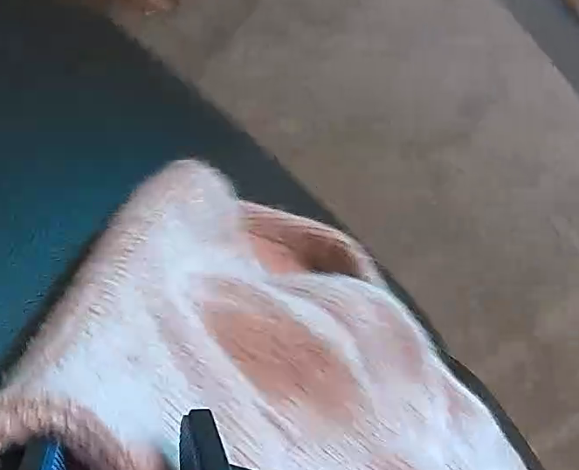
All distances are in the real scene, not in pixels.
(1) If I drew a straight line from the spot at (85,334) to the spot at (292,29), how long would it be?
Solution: The distance of the spot at (85,334) from the spot at (292,29) is about 49.5 centimeters.
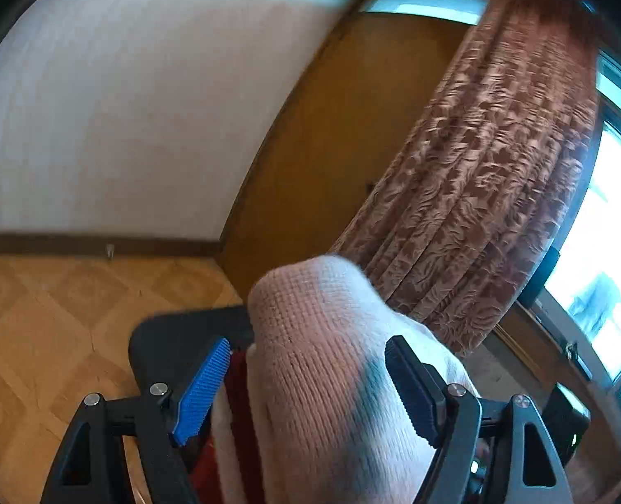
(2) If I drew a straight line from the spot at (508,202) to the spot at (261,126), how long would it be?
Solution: The distance of the spot at (508,202) from the spot at (261,126) is about 112.5 centimeters.
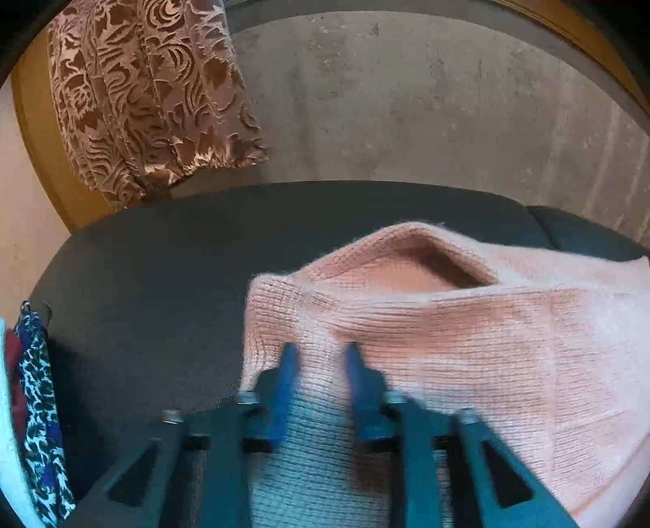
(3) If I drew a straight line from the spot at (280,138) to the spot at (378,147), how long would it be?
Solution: The distance of the spot at (280,138) from the spot at (378,147) is about 18.9 centimeters.
